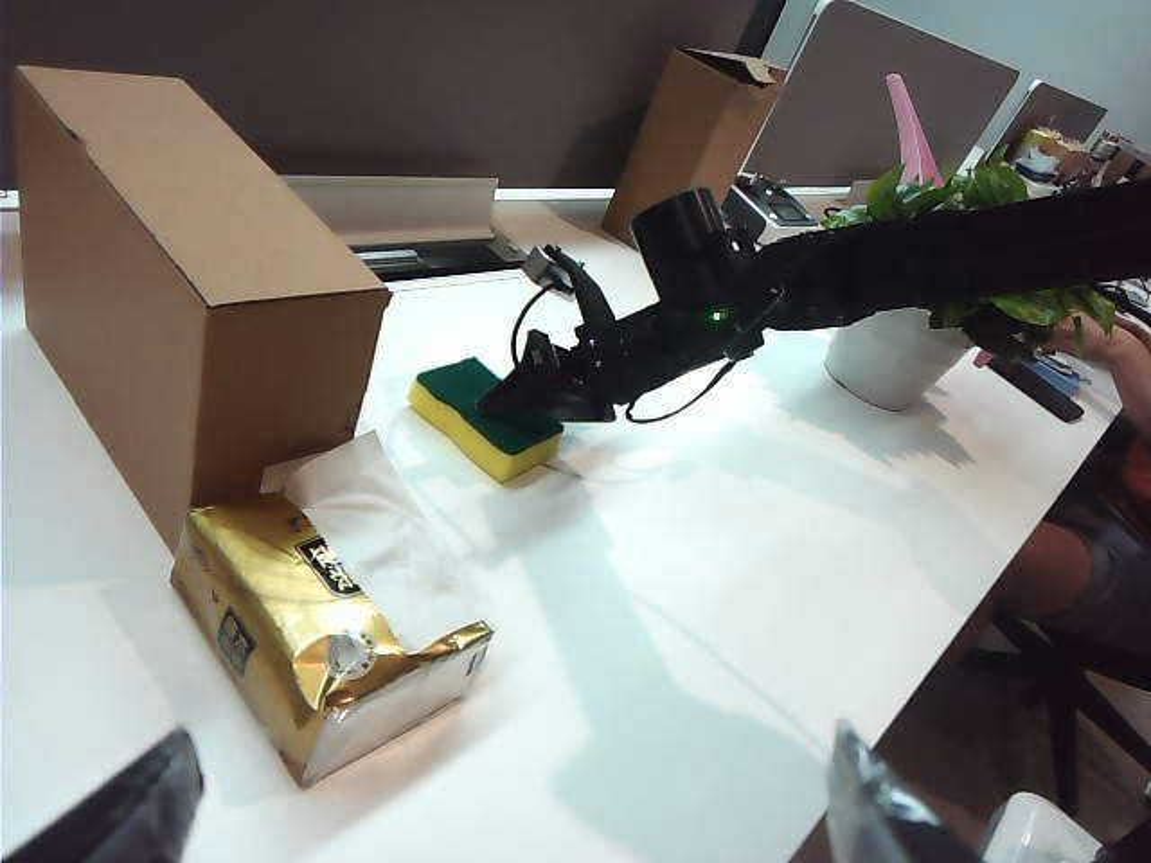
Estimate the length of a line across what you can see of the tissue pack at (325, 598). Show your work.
True span ≈ 13.9 cm
Edges: (262, 496), (407, 728)
Apparent span = √((407 − 262)² + (728 − 496)²) = 274 px
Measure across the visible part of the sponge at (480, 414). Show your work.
True span ≈ 11.3 cm
Edges: (426, 371), (541, 463)
Apparent span = √((541 − 426)² + (463 − 371)²) = 147 px
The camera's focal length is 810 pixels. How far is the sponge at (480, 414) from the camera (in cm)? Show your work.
Distance from the camera = focal length × true span ÷ apparent span = 810 × 11.3 ÷ 147 = 62.3 cm
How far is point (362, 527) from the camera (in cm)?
43.0
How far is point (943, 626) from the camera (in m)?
0.67
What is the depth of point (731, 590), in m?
0.61
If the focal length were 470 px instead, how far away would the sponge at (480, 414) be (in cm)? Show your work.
Distance from the camera = focal length × true span ÷ apparent span = 470 × 11.3 ÷ 147 = 36.1 cm
